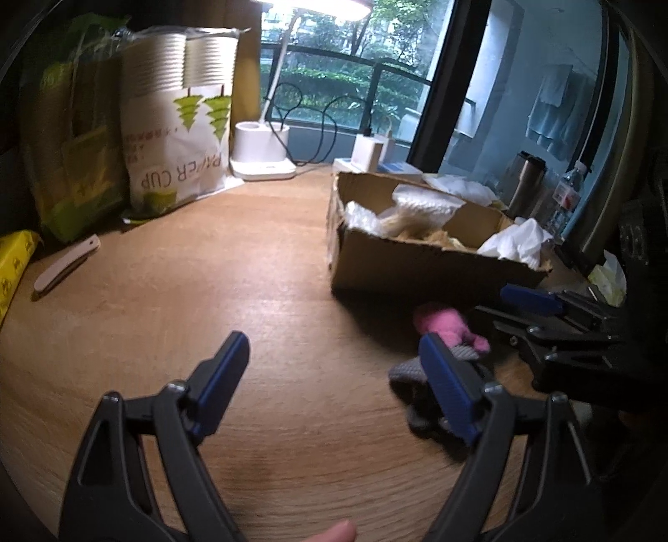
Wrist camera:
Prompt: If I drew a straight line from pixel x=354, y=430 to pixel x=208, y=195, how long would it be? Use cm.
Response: 31.1

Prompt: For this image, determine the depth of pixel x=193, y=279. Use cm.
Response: 19.8

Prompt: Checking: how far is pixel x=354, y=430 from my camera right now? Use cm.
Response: 13.8

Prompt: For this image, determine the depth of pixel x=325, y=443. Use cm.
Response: 12.9

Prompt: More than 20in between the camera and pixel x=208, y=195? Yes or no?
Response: no

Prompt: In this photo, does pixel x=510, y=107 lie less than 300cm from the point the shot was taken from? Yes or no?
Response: yes

